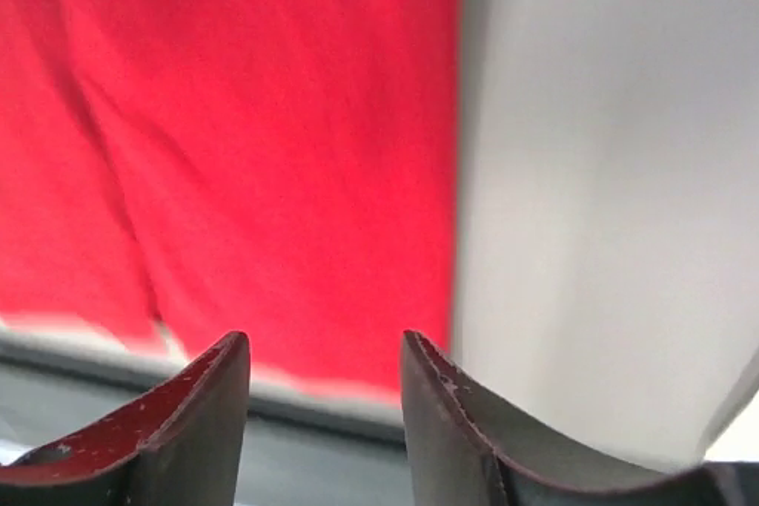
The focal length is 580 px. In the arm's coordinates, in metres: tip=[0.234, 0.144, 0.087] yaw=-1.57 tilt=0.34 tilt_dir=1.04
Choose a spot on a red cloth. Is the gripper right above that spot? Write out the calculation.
Red cloth: at (175, 113)
Spot straight below the gripper: (385, 190)
Gap right in the image ≈ -0.077 m
Gap up in the image ≈ 0.018 m
Image right, in the arm's axes = (cos(yaw), sin(yaw)) = (cos(-1.57), sin(-1.57)) = (0.001, -1.000)
Image up, in the arm's axes = (-sin(yaw), cos(yaw)) = (1.000, 0.001)
Move = gap right × image right + gap up × image up = -0.077 × (0.001, -1.000) + 0.018 × (1.000, 0.001) = (0.018, 0.077) m
Goal = tip + move = (0.234, 0.144) + (0.018, 0.077) = (0.252, 0.221) m
Length of the move = √(0.018² + 0.077²) = 0.079 m
Lined up (within 0.02 m)? 0.079 ≥ 0.02, so no
